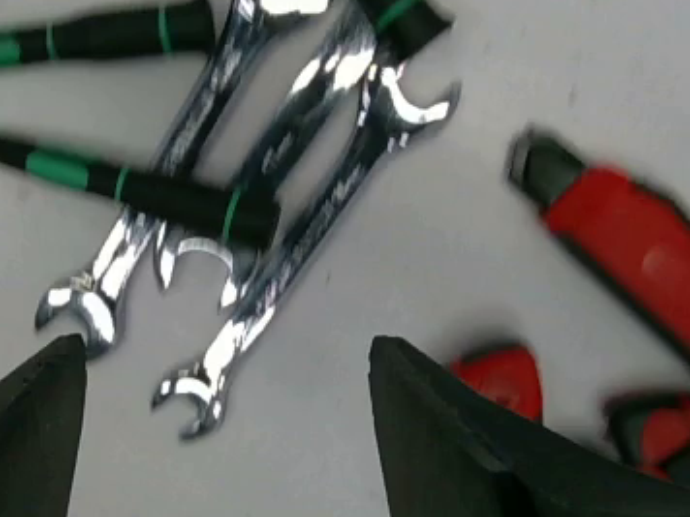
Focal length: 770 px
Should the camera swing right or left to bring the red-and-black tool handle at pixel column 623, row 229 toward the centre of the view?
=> right
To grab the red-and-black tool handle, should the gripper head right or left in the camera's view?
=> right
